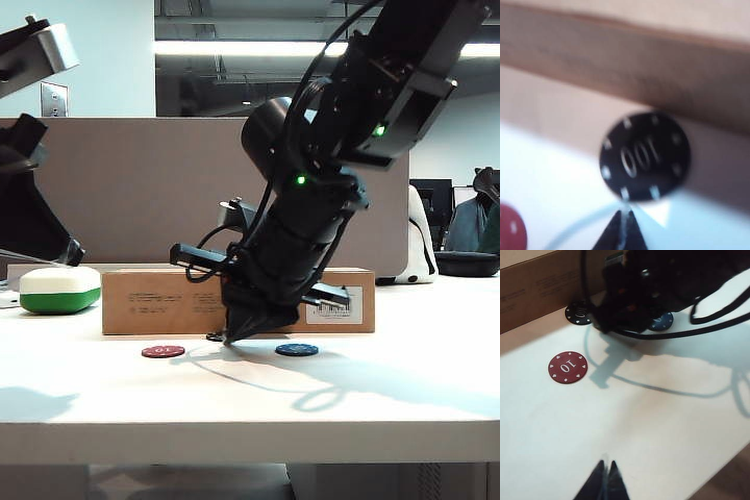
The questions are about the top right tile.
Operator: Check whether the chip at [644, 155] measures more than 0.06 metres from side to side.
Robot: no
